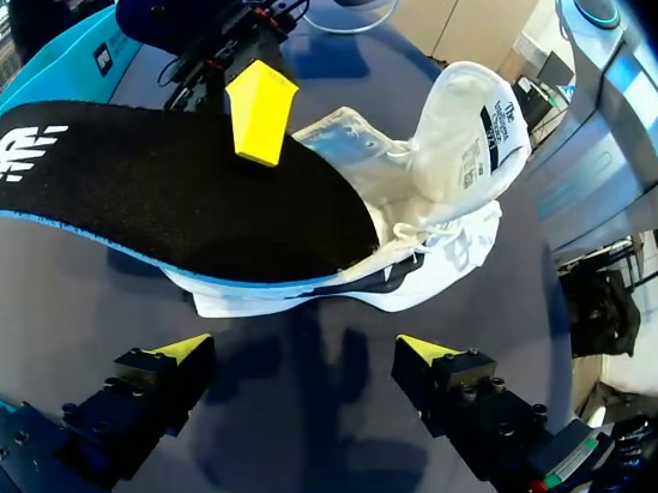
How far away from the viewer does the surface at column 136, row 78 sit?
a. 17 inches
b. 11 inches
c. 7 inches

b

What's farther from the viewpoint: the surface at column 139, row 144 or the surface at column 230, row 420?
a. the surface at column 139, row 144
b. the surface at column 230, row 420

b

How far is the surface at column 463, row 302 from me, looking through this camera?
a. 13 inches
b. 9 inches

b

Tell me if the surface at column 351, row 326 is farther away than the surface at column 183, row 130.
a. No
b. Yes

b

So how far away from us is the surface at column 183, row 188 in this picture?
a. 3 inches
b. 2 inches

a

Estimate, in the real 3D scene, the distance from the surface at column 351, row 326 to the surface at column 463, row 302.
a. 5 inches
b. 9 inches
c. 19 inches
d. 38 inches

a

What's the distance between the surface at column 183, row 188 and the surface at column 139, row 144?
a. 1 inch
b. 2 inches

a

